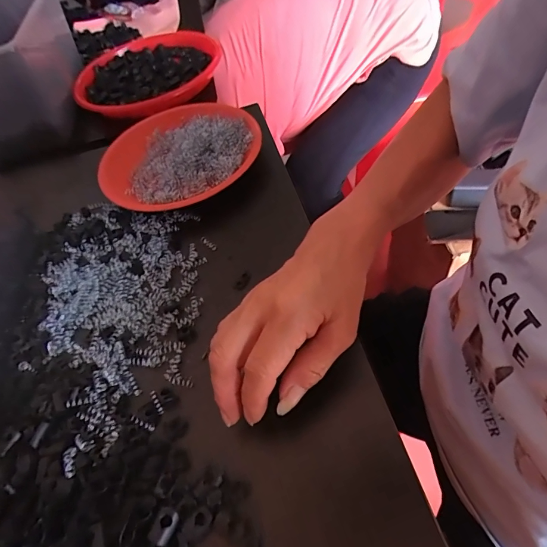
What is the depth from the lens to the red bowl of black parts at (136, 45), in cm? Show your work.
Edges: (75, 102), (221, 49)
Physical size parallel to the image plane ≈ 26.6 cm
Size in the image = √((221 - 75)² + (102 - 49)²) = 155 px
Focal length ≈ 380 px
Distance from the camera = focal length · physical size / size in the image = 380 · 26.6 / 155 = 65.2 cm
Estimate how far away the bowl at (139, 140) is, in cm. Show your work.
Edges: (99, 187), (259, 127)
Physical size parallel to the image plane ≈ 21.0 cm
Size in the image = √((259 - 99)² + (187 - 127)²) = 171 px
Distance from the camera = focal length · physical size / size in the image = 380 · 21.0 / 171 = 46.7 cm
